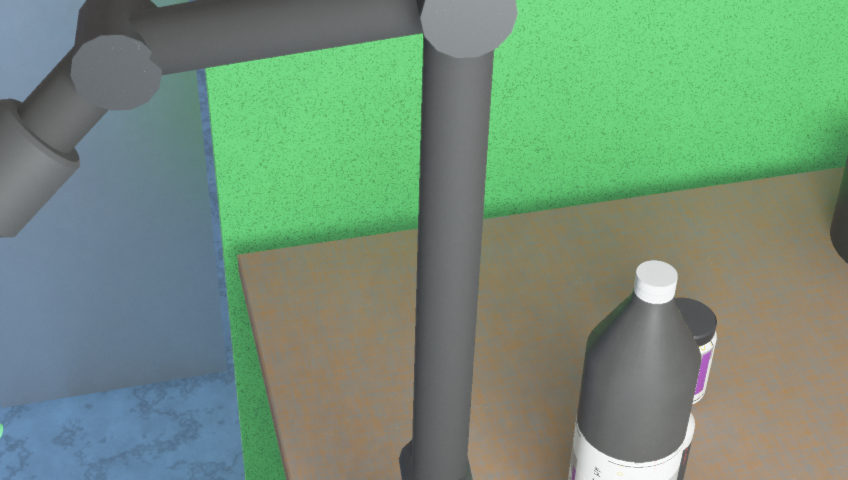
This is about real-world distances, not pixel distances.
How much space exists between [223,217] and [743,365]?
58.8cm

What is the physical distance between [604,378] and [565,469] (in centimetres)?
25.8

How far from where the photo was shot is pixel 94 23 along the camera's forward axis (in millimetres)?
794

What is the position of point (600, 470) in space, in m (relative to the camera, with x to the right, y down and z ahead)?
(0.140, 0.183, 1.052)

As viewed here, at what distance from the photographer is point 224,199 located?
1.477m

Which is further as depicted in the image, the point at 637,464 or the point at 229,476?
the point at 229,476

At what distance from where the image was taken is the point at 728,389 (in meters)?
1.314

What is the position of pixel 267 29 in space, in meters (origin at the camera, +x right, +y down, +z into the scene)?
(-0.090, -0.121, 0.764)

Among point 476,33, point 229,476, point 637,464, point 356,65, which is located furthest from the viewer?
point 229,476

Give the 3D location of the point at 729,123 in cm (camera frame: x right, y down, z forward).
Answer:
(36.7, -14.0, 159.5)

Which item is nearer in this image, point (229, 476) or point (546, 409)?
point (546, 409)

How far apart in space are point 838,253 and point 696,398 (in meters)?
0.311

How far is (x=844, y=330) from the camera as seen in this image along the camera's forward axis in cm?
138.5

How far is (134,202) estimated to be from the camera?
2.333 meters

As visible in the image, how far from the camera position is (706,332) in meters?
1.238

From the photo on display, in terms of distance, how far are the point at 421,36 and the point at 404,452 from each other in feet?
1.793

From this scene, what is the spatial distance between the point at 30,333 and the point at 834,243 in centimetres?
154.1

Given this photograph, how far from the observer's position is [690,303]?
126.9 centimetres

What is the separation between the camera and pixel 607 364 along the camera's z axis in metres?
0.994

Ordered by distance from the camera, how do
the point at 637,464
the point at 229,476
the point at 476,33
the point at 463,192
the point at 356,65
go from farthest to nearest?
the point at 229,476 > the point at 356,65 > the point at 637,464 > the point at 463,192 > the point at 476,33

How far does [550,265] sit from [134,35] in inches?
29.68

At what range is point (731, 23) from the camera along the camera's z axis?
1.503m
